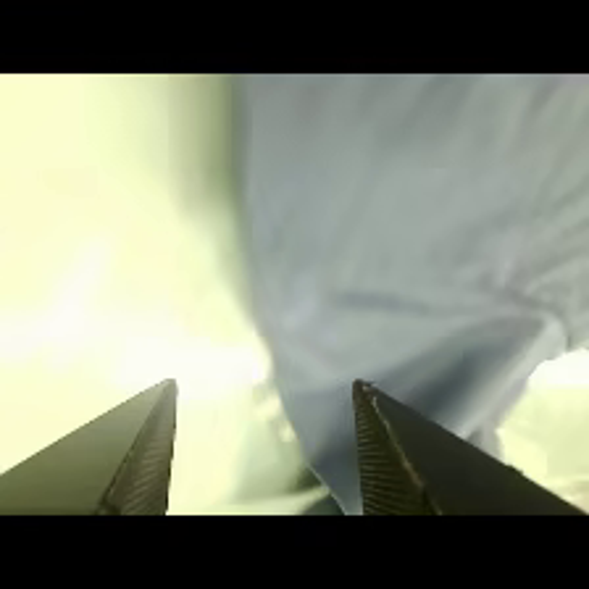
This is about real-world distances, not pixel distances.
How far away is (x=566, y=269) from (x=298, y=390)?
0.581ft

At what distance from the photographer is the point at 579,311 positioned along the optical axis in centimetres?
38.6

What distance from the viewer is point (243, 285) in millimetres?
244

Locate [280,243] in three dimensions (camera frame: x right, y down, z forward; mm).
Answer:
(2, -24, 243)

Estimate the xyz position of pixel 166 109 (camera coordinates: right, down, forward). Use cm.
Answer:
(-3.3, -6.1, 19.5)

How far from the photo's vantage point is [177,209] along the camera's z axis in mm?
214

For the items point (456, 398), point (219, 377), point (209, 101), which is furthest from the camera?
point (456, 398)

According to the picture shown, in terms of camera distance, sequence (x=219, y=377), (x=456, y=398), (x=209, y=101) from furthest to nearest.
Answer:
(x=456, y=398) > (x=219, y=377) > (x=209, y=101)

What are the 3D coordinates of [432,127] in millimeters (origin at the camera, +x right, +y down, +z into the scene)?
(64, -72, 256)

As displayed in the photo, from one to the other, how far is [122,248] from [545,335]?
10.76 inches

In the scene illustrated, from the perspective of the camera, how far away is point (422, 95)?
0.804 feet

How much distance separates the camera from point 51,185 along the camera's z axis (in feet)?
0.620

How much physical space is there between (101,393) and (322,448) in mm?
131

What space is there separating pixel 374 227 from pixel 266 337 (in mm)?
65

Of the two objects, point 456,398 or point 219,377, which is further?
point 456,398

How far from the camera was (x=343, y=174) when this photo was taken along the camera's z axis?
24.4cm

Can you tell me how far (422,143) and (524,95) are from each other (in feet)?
0.187

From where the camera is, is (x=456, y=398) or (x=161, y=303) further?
(x=456, y=398)

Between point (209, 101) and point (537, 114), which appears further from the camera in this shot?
point (537, 114)

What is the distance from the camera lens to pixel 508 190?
29.9 cm

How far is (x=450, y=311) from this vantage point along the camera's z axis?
32.0cm

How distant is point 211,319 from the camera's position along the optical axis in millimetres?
244

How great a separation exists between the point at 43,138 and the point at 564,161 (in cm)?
24.5
